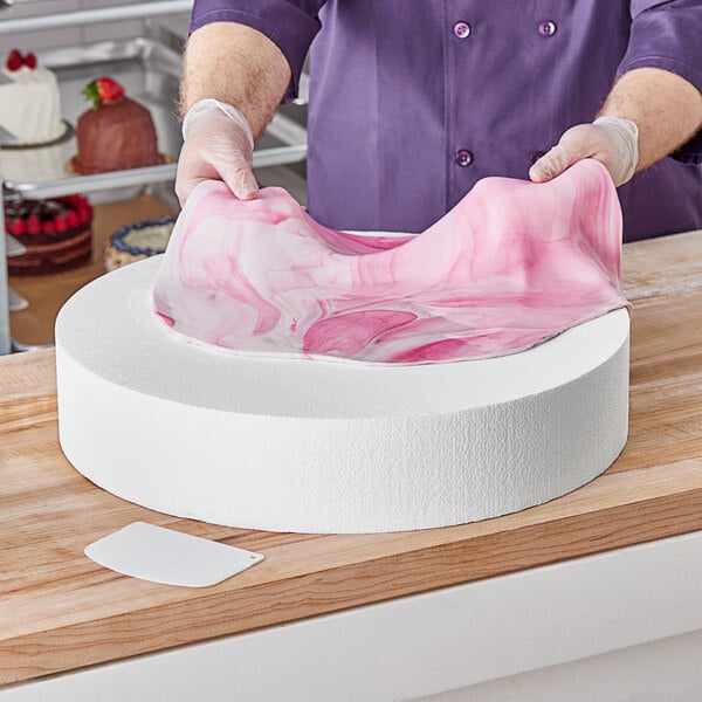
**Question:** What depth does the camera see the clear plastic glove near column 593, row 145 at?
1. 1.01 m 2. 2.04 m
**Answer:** 2. 2.04 m

